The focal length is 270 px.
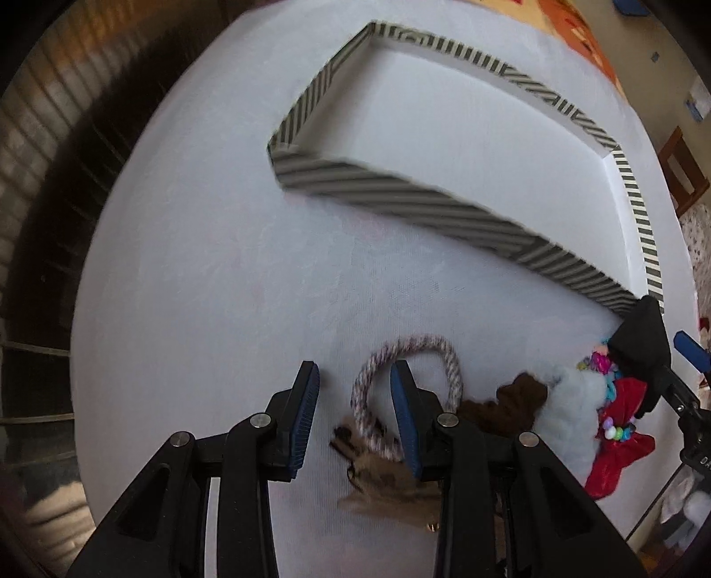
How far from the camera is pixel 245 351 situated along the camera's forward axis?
0.414 ft

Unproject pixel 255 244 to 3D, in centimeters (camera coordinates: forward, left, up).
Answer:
(13.9, 5.4, 2.9)

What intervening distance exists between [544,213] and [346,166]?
0.504 ft

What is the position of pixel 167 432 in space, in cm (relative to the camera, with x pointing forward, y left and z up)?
(11.1, 10.4, -7.4)

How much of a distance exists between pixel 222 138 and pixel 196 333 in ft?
0.448

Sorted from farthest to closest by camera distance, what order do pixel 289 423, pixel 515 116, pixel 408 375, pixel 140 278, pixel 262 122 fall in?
pixel 515 116 → pixel 262 122 → pixel 140 278 → pixel 408 375 → pixel 289 423

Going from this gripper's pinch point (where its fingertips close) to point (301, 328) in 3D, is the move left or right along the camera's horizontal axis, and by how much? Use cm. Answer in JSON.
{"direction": "left", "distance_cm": 2.6}

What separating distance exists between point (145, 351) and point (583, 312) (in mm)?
288

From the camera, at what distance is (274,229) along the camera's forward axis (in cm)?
14.2

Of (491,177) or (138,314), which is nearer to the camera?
(138,314)

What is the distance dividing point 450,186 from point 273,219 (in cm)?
11.1

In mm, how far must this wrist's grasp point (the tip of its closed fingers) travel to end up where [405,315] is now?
37

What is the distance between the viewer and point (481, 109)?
185mm

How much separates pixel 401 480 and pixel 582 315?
0.551 feet

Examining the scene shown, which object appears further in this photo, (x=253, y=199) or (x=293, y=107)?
(x=253, y=199)

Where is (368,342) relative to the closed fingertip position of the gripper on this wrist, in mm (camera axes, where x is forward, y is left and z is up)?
(2, -7, 13)

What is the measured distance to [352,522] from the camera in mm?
111

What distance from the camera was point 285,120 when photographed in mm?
118

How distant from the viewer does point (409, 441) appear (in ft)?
0.255

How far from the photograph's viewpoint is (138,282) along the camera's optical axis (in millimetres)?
127

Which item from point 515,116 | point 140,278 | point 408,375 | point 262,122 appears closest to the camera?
point 408,375

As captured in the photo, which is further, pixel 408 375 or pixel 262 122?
pixel 262 122

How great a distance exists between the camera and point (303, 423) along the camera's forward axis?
0.282ft

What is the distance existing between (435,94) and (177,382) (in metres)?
0.284

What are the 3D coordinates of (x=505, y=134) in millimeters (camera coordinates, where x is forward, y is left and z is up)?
(180, -130, 142)

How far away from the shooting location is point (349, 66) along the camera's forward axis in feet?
0.550

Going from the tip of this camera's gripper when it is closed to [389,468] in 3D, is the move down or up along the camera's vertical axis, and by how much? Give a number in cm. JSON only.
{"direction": "down", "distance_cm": 3.7}
